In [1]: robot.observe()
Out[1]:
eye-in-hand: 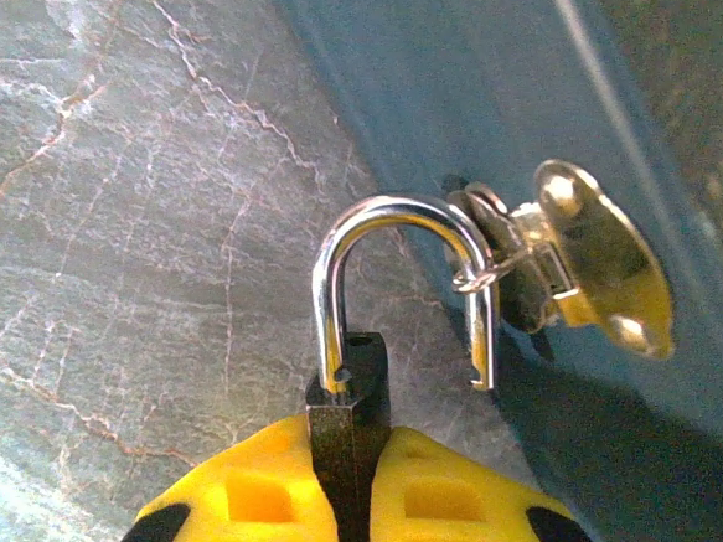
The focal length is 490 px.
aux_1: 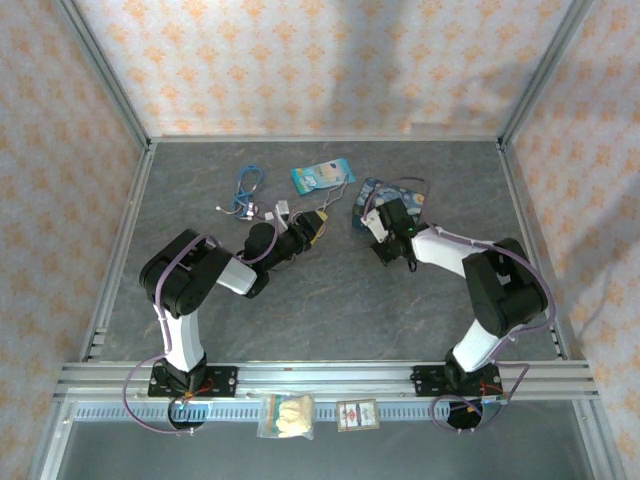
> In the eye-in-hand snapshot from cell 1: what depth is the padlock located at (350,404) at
Approx. 7.2 cm.
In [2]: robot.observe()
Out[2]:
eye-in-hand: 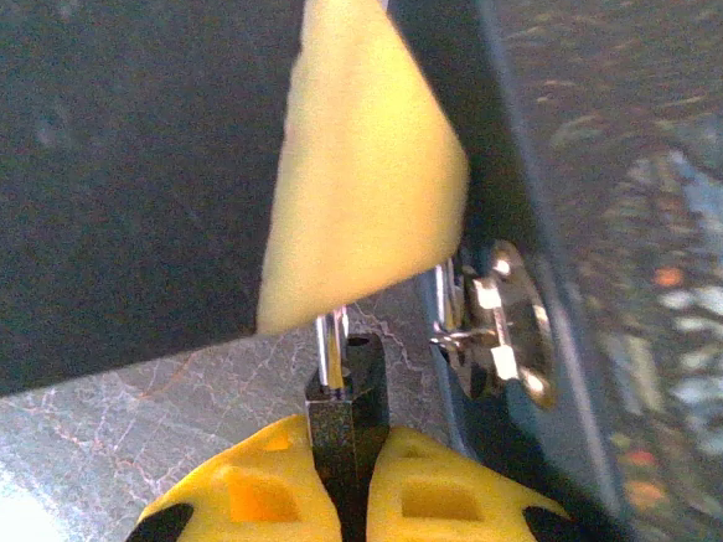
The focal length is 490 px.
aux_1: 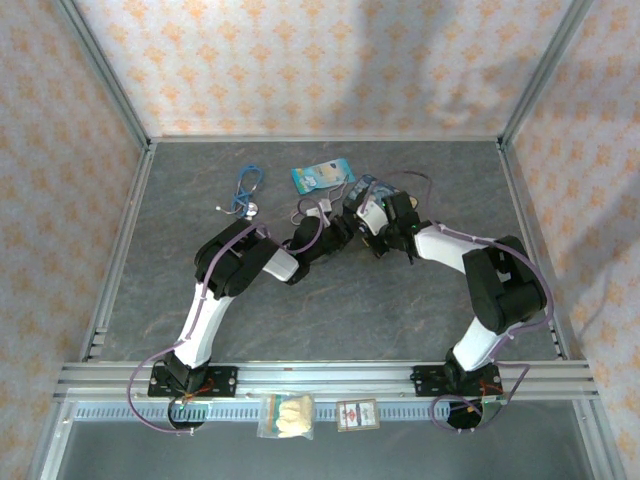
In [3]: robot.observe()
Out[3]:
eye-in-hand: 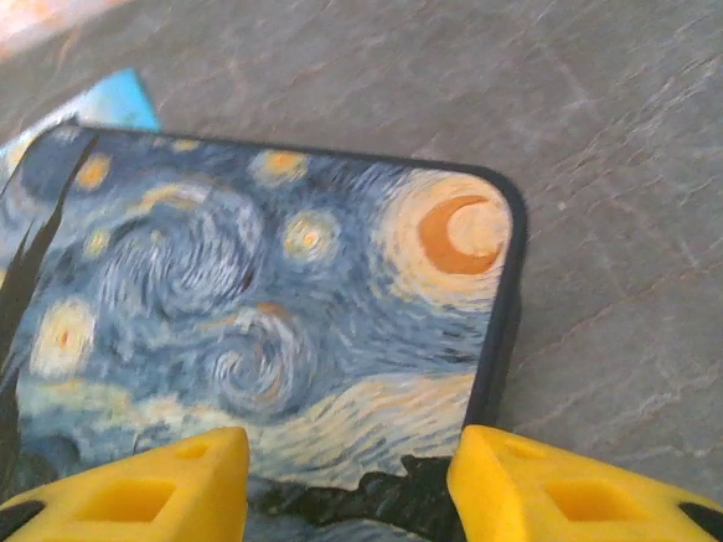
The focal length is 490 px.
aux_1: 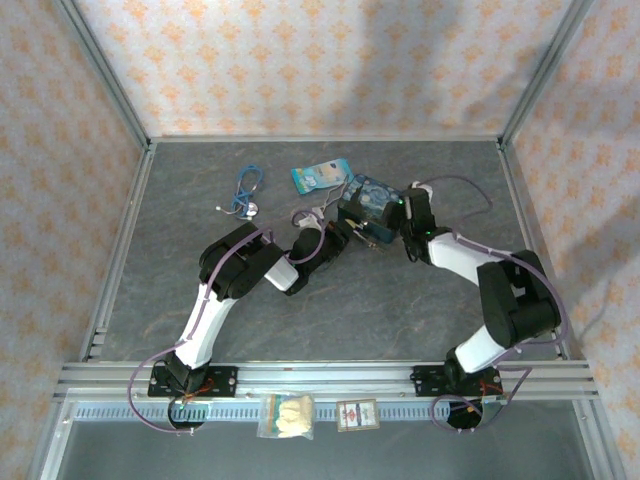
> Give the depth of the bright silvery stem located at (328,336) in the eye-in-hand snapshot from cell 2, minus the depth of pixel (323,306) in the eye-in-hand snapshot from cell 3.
-4.3 cm.
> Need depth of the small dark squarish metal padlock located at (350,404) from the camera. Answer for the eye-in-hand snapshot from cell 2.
Approx. 7.4 cm.
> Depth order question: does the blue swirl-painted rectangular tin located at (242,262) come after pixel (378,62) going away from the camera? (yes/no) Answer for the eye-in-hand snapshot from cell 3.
No.
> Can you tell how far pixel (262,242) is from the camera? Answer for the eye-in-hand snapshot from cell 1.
Approx. 10.3 cm.
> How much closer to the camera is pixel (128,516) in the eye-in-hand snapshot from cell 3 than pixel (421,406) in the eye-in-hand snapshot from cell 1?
3.9 cm.
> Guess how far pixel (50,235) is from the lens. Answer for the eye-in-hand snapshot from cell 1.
Approx. 9.4 cm.
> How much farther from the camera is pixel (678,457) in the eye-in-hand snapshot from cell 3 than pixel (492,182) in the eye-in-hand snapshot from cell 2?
7.3 cm.
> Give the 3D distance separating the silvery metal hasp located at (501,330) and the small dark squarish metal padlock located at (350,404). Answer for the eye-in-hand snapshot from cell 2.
Approx. 2.6 cm.
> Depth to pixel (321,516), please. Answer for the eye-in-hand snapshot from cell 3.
Approx. 9.6 cm.
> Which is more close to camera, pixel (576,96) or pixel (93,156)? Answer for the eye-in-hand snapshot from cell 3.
Pixel (93,156).
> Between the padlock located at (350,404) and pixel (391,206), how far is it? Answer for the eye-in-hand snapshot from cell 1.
Approx. 3.0 cm.
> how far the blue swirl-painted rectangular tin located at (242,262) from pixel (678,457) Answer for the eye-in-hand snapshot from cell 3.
Approx. 13.9 cm.
